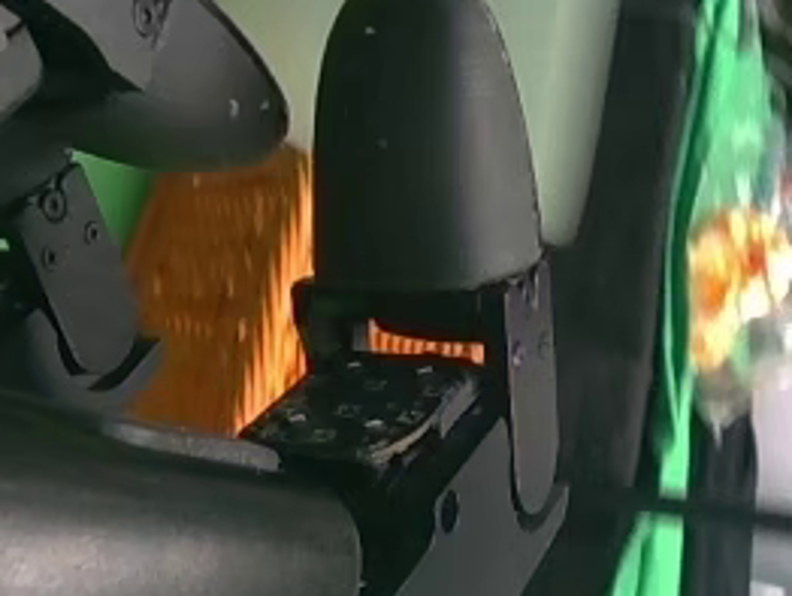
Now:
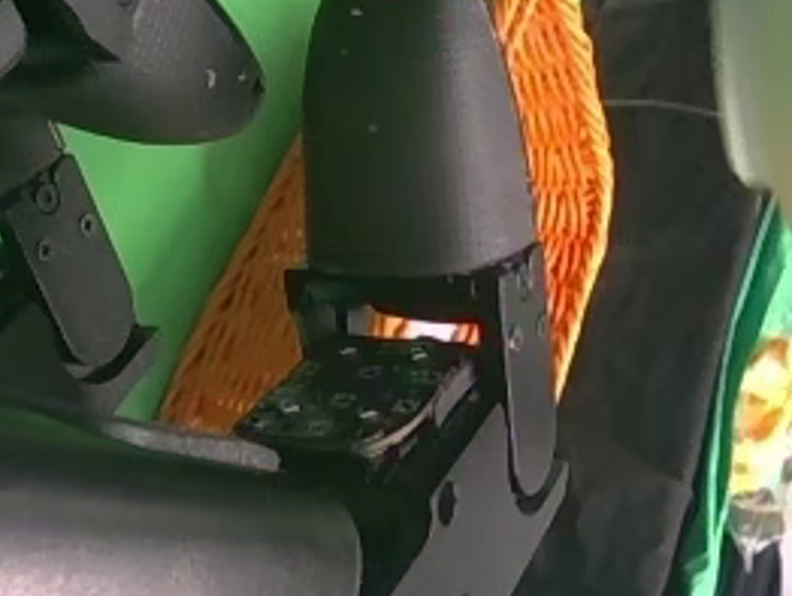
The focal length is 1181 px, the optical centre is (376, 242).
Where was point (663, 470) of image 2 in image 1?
[621, 353]
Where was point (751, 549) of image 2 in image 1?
[719, 424]
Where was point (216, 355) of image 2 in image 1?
[147, 282]
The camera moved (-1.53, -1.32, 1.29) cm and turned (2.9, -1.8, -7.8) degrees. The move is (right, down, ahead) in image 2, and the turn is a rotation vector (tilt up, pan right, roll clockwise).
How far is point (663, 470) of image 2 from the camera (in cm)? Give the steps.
Match in image 1: (621, 353)
Lens distortion: small
With the camera's turn undone = (621, 353) rotated by (-2.9, 1.8, 7.8) degrees = (640, 450)
Disparity in x = 640 - 663 = -23 px
Pixels from centre = 640 - 376 = 264 px
Depth = (focal length * move right - pixels from centre * move ahead) / disparity = (1181 * (-1.53) - 264 * 1.29) / (-23) = (-1806.93 - 340.56) / (-23) = -2147.49 / (-23) = 93.4 cm
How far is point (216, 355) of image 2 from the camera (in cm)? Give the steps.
Match in image 1: (147, 282)
Lens distortion: small
With the camera's turn undone = (147, 282) rotated by (-2.9, 1.8, 7.8) degrees = (177, 313)
Disparity in y = 313 - 355 = -42 px
Pixels from centre = 313 - 242 = 71 px
Depth = (focal length * move down - pixels from centre * move ahead) / disparity = (1181 * (-1.32) - 71 * 1.29) / (-42) = (-1558.92 - 91.59) / (-42) = -1650.51 / (-42) = 39.3 cm
